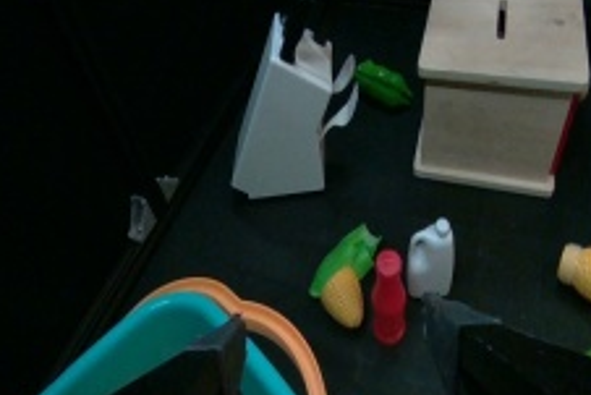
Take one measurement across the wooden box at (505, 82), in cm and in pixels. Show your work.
True size ~ 13.0 cm
Edges: (423, 78), (585, 86)
Apparent size = sqrt((585 - 423)**2 + (86 - 78)**2) = 162 px
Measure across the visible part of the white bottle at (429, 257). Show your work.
True size ~ 3.5 cm
Edges: (409, 257), (453, 257)
Apparent size = 453 - 409 = 44 px
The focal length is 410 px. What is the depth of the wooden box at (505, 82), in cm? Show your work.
Distance from the camera = focal length * true size / apparent size = 410 * 13.0 / 162 = 32.9 cm
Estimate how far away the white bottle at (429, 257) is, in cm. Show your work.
Distance from the camera = focal length * true size / apparent size = 410 * 3.5 / 44 = 32.6 cm
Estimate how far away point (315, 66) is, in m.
0.361
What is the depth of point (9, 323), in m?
0.285
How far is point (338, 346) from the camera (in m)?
0.332
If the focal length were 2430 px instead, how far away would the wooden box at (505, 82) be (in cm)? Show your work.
Distance from the camera = focal length * true size / apparent size = 2430 * 13.0 / 162 = 195.0 cm
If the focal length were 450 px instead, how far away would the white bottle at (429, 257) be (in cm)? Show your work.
Distance from the camera = focal length * true size / apparent size = 450 * 3.5 / 44 = 35.8 cm
